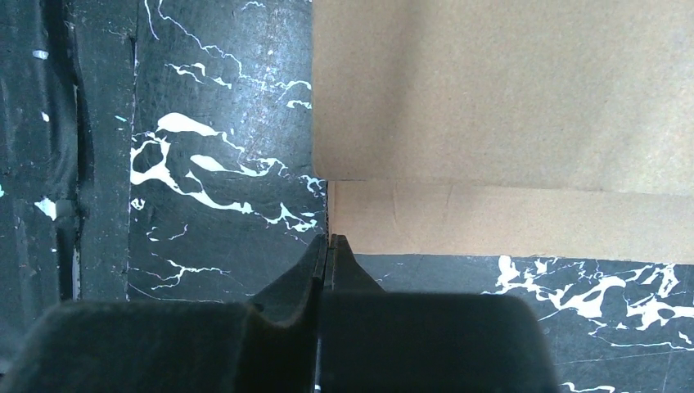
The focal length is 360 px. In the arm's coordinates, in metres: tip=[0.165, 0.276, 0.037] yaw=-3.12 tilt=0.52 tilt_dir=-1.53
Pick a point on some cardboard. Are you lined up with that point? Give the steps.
Cardboard: pixel (504, 108)
Going straight down, the gripper lands at: (331, 222)
Gap right in the picture ~ 0.072 m
Gap up in the picture ~ 0.052 m
Picture right, in the arm's axes = (cos(yaw), sin(yaw)) = (cos(-3.12), sin(-3.12)) = (-1.000, -0.022)
Picture up, in the arm's axes = (-sin(yaw), cos(yaw)) = (0.022, -1.000)
Move = gap right * picture right + gap up * picture up = 0.072 * (-1.000, -0.022) + 0.052 * (0.022, -1.000) = (-0.071, -0.054) m
New position = tip + move = (0.165, 0.276) + (-0.071, -0.054) = (0.094, 0.222) m
Length of the move = sqrt((-0.071)**2 + (-0.054)**2) = 0.089 m
Lined up (within 0.02 m)? 0.089 >= 0.02, so no
